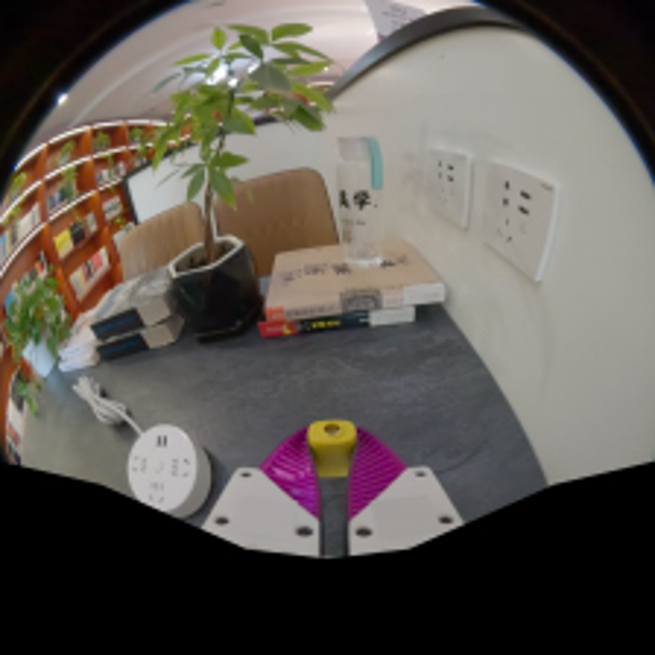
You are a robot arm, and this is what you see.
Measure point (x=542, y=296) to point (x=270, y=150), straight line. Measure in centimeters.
135.4 cm
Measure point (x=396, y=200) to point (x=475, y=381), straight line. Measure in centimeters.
34.5 cm
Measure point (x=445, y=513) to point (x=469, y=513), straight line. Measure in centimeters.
14.9 cm
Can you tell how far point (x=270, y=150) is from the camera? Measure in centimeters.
106.5 cm
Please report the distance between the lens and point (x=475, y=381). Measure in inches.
9.8 in
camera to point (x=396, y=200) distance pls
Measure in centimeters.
42.2 cm
